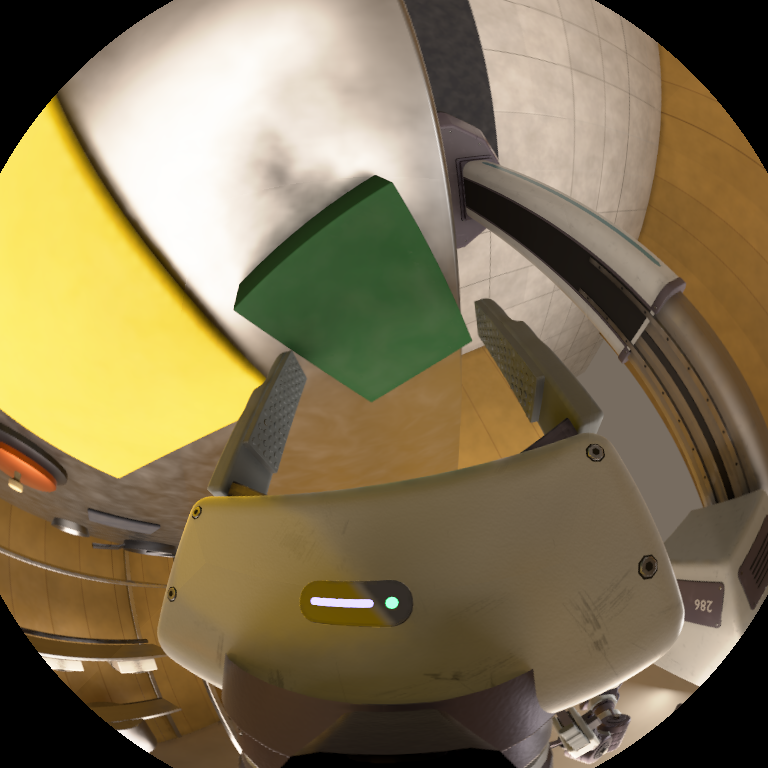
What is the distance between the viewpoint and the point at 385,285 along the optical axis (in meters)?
0.138

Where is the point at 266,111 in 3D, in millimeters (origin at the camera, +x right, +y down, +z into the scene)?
(-53, -124, 64)

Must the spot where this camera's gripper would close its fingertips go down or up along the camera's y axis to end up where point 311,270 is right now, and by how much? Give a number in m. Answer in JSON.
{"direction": "up", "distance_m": 0.032}

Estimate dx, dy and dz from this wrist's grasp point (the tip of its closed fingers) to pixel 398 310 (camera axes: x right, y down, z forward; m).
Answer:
(0.009, -0.021, 0.011)

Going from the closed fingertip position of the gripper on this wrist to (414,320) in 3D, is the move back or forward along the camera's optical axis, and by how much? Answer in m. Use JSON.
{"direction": "forward", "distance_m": 0.021}

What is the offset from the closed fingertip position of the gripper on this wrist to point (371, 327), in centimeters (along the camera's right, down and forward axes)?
(-0.8, -1.1, 1.5)

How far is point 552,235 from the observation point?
0.418 m

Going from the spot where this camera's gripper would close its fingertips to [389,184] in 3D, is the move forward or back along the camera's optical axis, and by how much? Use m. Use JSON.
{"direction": "back", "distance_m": 0.051}

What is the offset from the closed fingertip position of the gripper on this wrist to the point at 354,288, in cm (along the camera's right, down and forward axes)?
(-1.6, -2.7, -1.1)

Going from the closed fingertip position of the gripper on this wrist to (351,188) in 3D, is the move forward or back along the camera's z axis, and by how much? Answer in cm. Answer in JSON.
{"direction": "back", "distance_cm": 3.3}

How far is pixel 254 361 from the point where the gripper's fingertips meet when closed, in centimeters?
10.7

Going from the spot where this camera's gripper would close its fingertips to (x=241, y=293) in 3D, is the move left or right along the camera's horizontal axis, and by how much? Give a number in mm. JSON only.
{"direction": "left", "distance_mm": 76}

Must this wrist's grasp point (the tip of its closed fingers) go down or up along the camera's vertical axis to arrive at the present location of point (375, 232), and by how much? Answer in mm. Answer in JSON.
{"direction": "up", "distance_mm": 48}

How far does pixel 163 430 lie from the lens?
0.609 feet

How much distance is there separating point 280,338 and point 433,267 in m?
0.096

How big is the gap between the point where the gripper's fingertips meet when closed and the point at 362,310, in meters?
0.022

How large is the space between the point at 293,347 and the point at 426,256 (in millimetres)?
93

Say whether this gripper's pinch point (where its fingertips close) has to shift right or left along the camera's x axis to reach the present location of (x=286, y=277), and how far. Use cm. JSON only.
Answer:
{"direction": "left", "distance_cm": 4.7}

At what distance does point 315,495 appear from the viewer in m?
0.052

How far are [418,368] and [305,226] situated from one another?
0.134 metres
